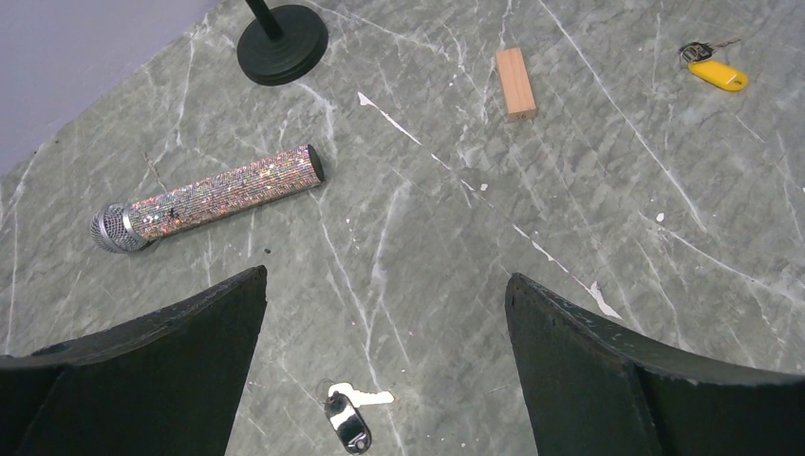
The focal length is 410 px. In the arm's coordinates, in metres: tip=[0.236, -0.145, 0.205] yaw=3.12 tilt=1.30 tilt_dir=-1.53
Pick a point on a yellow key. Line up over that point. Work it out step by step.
Yellow key: at (711, 70)
Going straight down, the gripper lands at: (444, 349)
Offset right in the image ≈ 0.244 m
Offset up in the image ≈ 0.231 m
Image right, in the arm's axes = (cos(yaw), sin(yaw)) = (cos(3.12), sin(3.12)) = (-1.000, 0.022)
Image up, in the arm's axes = (-sin(yaw), cos(yaw)) = (-0.022, -1.000)
Move = offset right × image right + offset up × image up = 0.244 × (-1.000, 0.022) + 0.231 × (-0.022, -1.000) = (-0.249, -0.226) m
Target = tip + move = (0.236, -0.145) + (-0.249, -0.226) = (-0.013, -0.371) m
Distance to move = √((-0.249)² + (-0.226)²) = 0.336 m
Lined up before the move (within 0.02 m)? 0.336 ≥ 0.02, so no
